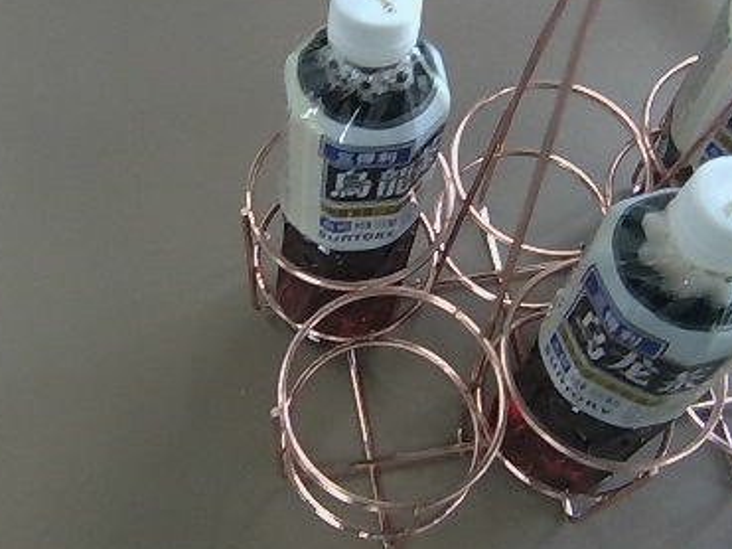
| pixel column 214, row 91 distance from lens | 21 inches |
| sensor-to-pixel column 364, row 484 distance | 18 inches |
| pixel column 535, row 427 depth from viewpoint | 16 inches |
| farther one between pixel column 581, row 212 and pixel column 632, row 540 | Pixel column 581, row 212 |
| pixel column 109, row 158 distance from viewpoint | 20 inches |
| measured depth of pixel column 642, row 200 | 13 inches |
